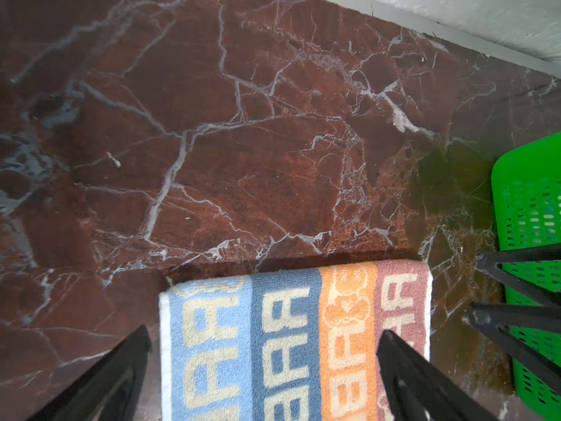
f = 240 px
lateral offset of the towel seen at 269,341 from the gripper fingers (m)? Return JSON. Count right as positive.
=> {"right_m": 0.007}
